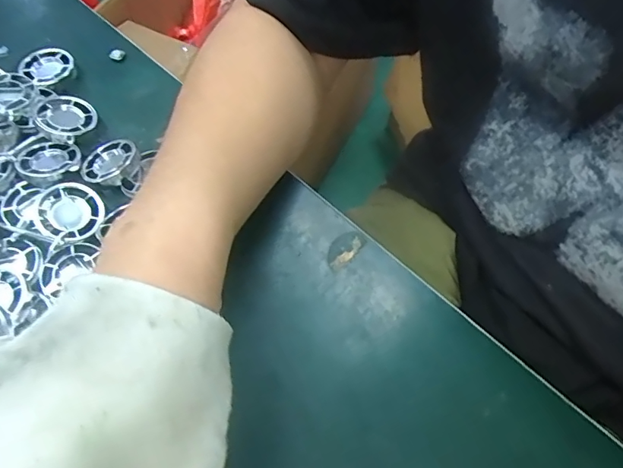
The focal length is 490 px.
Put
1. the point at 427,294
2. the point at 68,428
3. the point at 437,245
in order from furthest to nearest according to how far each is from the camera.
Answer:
the point at 437,245 → the point at 427,294 → the point at 68,428

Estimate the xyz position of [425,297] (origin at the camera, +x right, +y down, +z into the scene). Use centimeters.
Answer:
(6.9, 3.8, 29.5)

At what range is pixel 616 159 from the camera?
11.92 inches

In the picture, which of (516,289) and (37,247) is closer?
(37,247)

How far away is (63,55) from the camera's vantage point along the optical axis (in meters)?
0.383

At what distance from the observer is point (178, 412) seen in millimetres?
160

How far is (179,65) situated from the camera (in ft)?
3.263

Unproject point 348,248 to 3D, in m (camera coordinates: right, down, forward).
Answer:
(0.023, 0.009, 0.311)

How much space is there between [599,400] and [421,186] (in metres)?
0.217

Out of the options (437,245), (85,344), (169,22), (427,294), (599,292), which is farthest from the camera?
(169,22)

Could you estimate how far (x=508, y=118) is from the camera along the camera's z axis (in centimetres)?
35.2

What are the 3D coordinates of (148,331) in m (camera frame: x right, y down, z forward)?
(-0.055, 0.033, 0.164)

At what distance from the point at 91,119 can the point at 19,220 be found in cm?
8.6

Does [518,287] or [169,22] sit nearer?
[518,287]

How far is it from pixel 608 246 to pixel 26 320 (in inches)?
14.03

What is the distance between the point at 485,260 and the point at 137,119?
0.286 meters

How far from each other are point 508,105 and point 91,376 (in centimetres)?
31.6

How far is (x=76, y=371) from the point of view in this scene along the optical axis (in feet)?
0.486

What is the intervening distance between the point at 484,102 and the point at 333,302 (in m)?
0.190

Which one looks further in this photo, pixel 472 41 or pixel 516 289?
pixel 516 289

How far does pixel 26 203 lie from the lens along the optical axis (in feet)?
1.032

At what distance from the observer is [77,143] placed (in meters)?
0.340

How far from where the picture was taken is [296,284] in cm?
29.8
